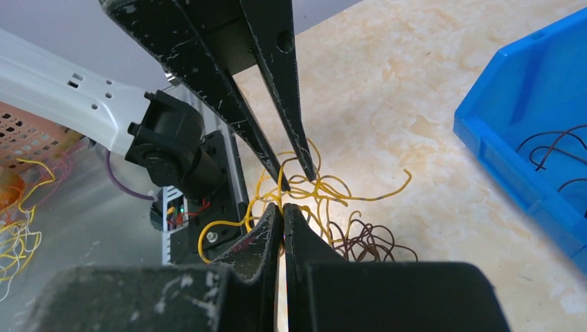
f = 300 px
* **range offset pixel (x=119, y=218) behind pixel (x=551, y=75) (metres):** 0.191
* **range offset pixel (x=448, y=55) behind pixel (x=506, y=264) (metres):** 0.153
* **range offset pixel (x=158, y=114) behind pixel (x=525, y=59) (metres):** 0.075
